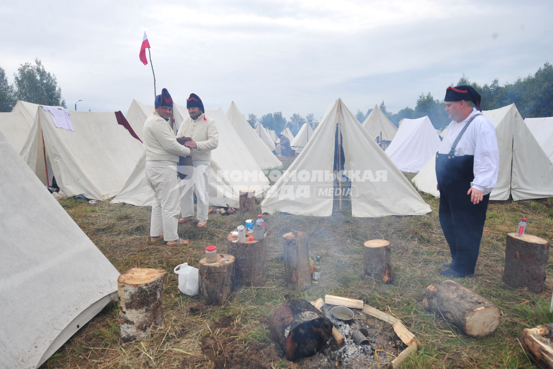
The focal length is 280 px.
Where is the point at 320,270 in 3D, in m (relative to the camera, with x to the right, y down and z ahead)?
(0.47, 0.92, 2.96)

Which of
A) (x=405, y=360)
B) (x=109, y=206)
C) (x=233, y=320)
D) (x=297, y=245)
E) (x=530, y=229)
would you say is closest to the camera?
(x=405, y=360)

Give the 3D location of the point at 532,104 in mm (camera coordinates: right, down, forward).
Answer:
(18556, -5751, 20016)

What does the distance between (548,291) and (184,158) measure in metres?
4.13

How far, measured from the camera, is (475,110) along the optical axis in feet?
8.14

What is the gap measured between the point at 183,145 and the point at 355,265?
266 cm

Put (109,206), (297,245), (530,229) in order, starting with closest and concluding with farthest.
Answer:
(297,245), (530,229), (109,206)

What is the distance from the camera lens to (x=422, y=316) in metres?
2.17

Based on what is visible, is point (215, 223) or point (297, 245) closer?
point (297, 245)

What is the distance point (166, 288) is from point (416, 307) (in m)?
2.21

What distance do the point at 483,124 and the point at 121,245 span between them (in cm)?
420

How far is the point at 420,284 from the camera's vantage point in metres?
2.64

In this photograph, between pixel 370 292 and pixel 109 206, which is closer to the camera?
pixel 370 292

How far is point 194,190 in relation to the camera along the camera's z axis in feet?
14.9

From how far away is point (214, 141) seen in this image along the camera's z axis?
398 centimetres

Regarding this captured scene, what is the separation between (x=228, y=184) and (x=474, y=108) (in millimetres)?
4031

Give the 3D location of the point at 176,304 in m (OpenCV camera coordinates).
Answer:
(-0.85, 1.02, 2.36)

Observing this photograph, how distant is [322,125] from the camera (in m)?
4.78

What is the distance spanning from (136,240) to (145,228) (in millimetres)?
451

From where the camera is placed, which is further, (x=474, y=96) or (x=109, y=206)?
(x=109, y=206)

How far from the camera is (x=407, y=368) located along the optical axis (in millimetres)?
1661

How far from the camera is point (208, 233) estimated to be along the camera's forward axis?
12.8 ft

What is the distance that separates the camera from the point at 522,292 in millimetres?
2418
